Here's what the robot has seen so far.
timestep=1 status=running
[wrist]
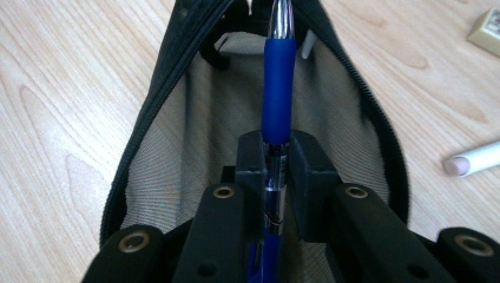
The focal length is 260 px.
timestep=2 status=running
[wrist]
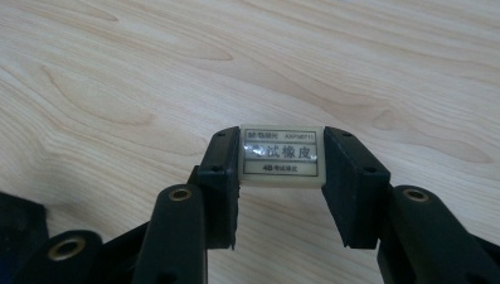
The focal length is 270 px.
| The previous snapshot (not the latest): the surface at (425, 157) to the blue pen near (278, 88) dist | 12.4 centimeters |
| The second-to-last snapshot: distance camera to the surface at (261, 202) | 7.8 centimeters |
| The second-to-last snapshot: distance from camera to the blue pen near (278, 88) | 9.5 centimeters |
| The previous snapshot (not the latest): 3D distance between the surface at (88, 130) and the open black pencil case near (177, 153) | 5.9 centimeters |
